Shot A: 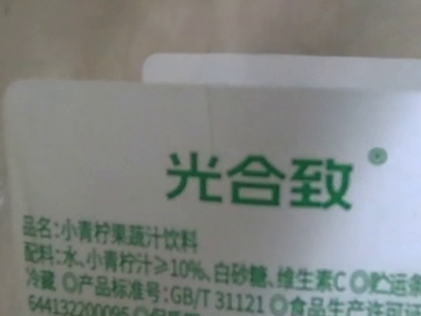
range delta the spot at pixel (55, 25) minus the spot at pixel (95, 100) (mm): 79
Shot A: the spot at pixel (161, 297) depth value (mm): 56
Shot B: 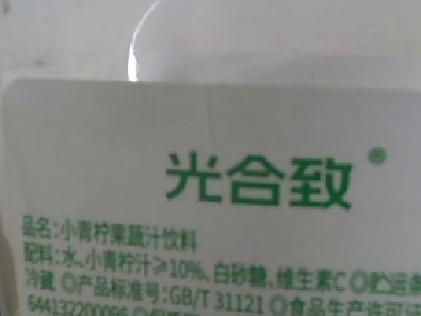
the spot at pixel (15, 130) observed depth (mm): 60
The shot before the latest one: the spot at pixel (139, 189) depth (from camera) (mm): 56
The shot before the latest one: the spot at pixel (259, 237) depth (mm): 54
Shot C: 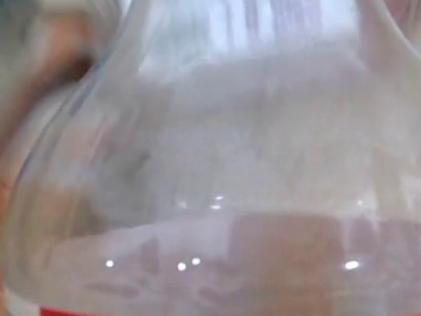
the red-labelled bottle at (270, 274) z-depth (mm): 52
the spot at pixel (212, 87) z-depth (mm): 67
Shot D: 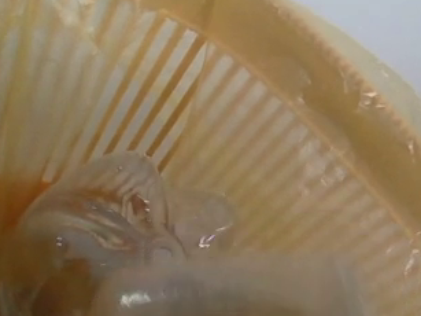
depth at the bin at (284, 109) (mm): 150
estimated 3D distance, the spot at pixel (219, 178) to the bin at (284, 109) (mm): 33
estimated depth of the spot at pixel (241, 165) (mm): 164
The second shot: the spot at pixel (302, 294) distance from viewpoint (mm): 54
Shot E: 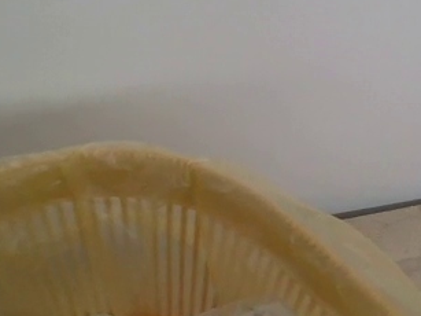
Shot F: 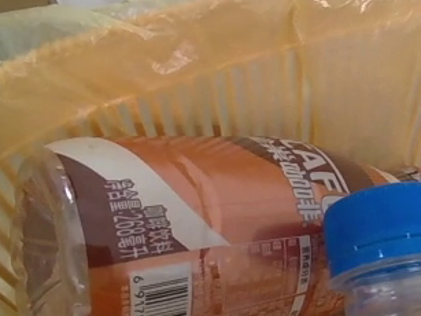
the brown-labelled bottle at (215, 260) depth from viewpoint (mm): 117
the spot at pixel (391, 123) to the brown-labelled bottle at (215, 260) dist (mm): 99
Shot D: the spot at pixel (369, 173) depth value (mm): 145
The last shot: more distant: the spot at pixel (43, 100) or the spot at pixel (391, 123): spot at pixel (391, 123)
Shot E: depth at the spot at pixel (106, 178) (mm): 204
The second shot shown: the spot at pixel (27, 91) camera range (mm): 60
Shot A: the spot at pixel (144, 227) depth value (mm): 56
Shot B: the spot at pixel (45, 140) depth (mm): 59
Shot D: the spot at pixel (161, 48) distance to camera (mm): 150
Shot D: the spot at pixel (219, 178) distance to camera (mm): 169
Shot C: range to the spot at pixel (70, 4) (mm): 230
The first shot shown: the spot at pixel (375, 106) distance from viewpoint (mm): 50
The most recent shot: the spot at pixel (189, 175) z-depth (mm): 125
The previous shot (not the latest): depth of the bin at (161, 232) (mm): 217
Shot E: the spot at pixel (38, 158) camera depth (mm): 197
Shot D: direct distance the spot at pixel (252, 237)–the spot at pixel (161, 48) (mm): 65
